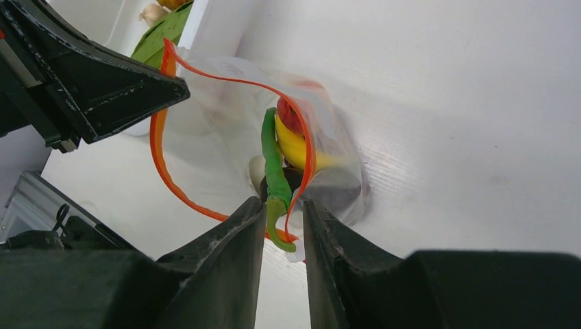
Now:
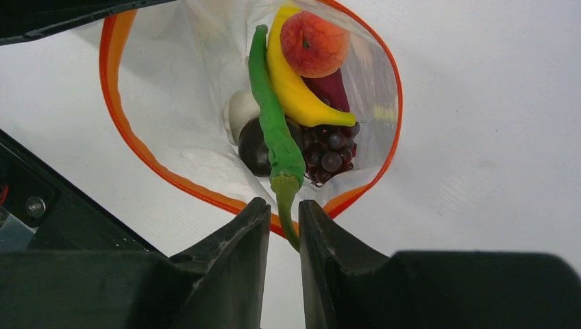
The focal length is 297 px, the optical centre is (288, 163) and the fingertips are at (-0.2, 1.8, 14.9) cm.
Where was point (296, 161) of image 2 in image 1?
[283, 189]
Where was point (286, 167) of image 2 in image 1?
[274, 193]
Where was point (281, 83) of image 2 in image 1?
[285, 144]
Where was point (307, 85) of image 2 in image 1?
[305, 140]
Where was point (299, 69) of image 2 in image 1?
[291, 129]
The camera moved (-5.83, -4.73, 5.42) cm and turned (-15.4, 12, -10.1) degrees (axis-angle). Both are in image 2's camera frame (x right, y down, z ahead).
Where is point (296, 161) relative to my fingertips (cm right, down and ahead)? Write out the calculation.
In image 1: (283, 189)
Lens distortion: small
Without the rotation = (283, 189) rotated by (15.4, -12, 10.1) degrees = (222, 101)
Disparity in x = 222 − 296 = -74 px
Pixels from centre = 222 − 288 = -66 px
Depth = (focal length × move right − pixels from centre × move ahead) ÷ disparity = (297 × (-5.83) − (-66) × 5.42) ÷ (-74) = (-1731.51 − (-357.72)) ÷ (-74) = -1373.79 ÷ (-74) = 18.6 cm
Right of the camera = (x − centre x) × depth ÷ focal length = (296 − 288) × 18.6 ÷ 297 = 0.5 cm
Down from the camera = (y − centre y) × depth ÷ focal length = (161 − 163) × 18.6 ÷ 297 = -0.1 cm
Offset = (right, down, depth) − fingertips = (0.5, -0.1, 18.6) − (-0.2, 1.8, 14.9) = (0.7, -1.9, 3.7) cm
Between the fingers? no
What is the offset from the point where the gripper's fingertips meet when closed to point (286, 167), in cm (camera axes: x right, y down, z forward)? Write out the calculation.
In image 1: (274, 193)
Lens distortion: small
Without the rotation = (274, 193) rotated by (15.4, -12, 10.1) degrees = (211, 104)
Disparity in x = 211 − 286 = -75 px
Pixels from centre = 211 − 288 = -77 px
Depth = (focal length × move right − pixels from centre × move ahead) ÷ disparity = (297 × (-5.83) − (-77) × 5.42) ÷ (-75) = (-1731.51 − (-417.34)) ÷ (-75) = -1314.17 ÷ (-75) = 17.5 cm
Right of the camera = (x − centre x) × depth ÷ focal length = (286 − 288) × 17.5 ÷ 297 = -0.1 cm
Down from the camera = (y − centre y) × depth ÷ focal length = (167 − 163) × 17.5 ÷ 297 = 0.2 cm
Offset = (right, down, depth) − fingertips = (-0.1, 0.2, 17.5) − (-0.2, 1.8, 14.9) = (0.1, -1.6, 2.6) cm
Between the fingers? no
